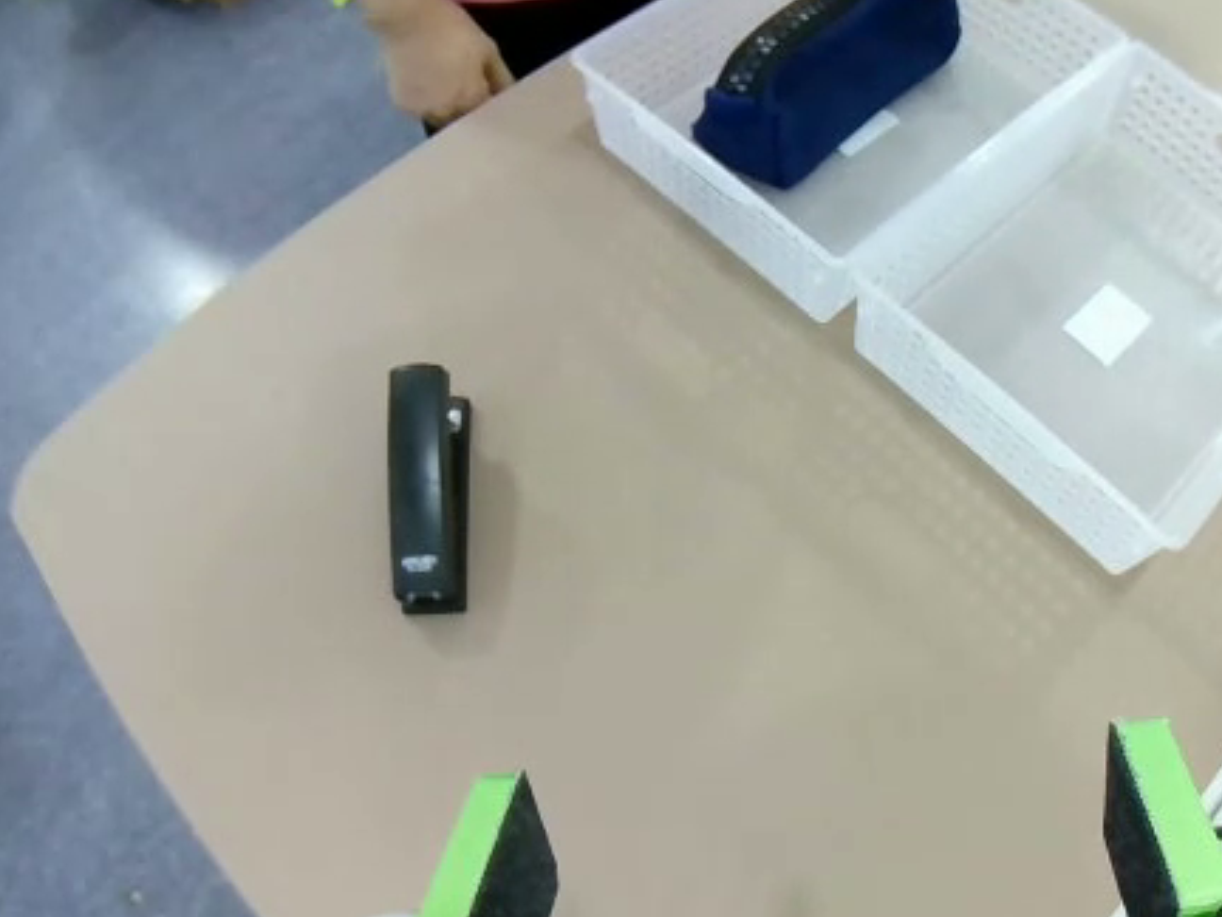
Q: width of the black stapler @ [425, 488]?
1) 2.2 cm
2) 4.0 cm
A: 2
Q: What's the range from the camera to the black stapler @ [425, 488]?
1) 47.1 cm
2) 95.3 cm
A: 1
